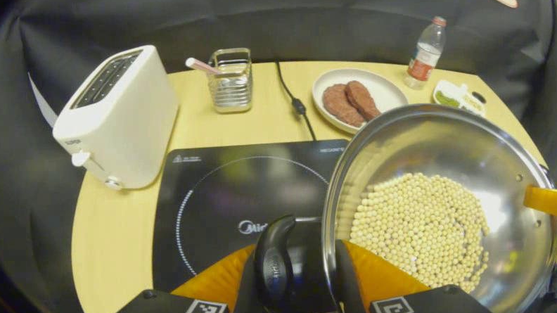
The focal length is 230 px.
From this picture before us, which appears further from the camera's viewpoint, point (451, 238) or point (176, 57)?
point (176, 57)

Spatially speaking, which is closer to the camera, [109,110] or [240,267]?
[240,267]

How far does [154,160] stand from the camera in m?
0.326

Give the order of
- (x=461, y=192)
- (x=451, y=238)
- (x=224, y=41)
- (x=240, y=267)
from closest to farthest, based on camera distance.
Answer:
(x=240, y=267) → (x=451, y=238) → (x=461, y=192) → (x=224, y=41)

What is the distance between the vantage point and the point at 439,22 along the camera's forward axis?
0.322m

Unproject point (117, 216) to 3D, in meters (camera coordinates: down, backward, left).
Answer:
(0.117, -0.294, 0.270)

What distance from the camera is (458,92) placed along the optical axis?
45.1 centimetres

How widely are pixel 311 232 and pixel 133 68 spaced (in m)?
0.347

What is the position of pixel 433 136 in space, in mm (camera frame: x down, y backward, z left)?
(-21, -192, -160)

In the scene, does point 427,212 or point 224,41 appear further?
point 224,41

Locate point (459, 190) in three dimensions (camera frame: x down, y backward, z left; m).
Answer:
(0.048, -0.192, -0.203)

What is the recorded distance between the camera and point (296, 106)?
0.402 metres

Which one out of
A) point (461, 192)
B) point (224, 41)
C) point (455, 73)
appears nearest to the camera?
point (461, 192)

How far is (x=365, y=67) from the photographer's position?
0.537 m

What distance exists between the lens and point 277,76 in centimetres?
50.8

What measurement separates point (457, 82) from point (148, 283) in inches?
37.05

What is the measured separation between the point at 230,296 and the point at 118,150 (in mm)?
258

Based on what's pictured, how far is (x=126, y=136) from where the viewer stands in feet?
0.824

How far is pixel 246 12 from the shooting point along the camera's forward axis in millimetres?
401

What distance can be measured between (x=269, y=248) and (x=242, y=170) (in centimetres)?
18.5

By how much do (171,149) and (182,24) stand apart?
1.076 feet

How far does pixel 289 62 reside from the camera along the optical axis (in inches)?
21.37

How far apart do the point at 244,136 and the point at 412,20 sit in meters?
0.561
